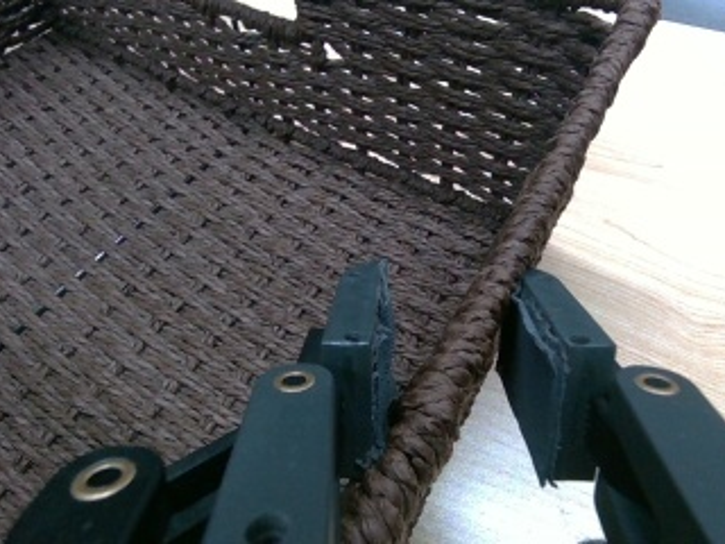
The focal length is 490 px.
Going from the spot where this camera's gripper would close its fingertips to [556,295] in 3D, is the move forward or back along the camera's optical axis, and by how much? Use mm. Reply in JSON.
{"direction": "back", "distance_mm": 26}

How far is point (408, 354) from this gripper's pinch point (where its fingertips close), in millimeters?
89

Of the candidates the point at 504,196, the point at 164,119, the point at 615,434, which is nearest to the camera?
the point at 615,434

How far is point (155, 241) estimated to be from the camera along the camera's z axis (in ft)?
0.791

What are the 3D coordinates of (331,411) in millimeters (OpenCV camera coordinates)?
(-4, 18, 65)

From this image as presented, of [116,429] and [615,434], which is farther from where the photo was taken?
[116,429]

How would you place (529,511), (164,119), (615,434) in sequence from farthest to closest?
(164,119), (529,511), (615,434)

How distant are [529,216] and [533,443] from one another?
4.7 cm

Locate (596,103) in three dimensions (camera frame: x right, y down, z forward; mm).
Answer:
(63, -45, 126)

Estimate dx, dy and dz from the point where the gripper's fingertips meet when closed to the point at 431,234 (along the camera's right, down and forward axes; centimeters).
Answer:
(1.5, -2.4, 11.9)

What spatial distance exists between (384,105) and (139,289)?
0.138 metres

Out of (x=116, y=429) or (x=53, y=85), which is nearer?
(x=116, y=429)

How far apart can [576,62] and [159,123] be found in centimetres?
22.3

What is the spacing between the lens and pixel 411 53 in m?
0.204

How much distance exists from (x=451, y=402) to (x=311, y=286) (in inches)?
5.72

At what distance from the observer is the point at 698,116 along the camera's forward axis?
0.301 metres

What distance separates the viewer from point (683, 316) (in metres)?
0.218

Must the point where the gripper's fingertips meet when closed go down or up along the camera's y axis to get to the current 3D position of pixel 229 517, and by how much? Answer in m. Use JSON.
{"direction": "down", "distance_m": 0.018}

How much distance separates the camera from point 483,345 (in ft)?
0.282

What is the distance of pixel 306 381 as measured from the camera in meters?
0.071

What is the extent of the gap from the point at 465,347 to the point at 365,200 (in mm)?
169

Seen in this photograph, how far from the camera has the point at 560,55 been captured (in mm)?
172

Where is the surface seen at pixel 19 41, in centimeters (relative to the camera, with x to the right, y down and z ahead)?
(-21.6, -14.6, 32.8)

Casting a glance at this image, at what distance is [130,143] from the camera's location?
27.9 cm

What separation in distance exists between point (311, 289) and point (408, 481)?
0.150 meters

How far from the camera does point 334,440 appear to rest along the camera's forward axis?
61mm
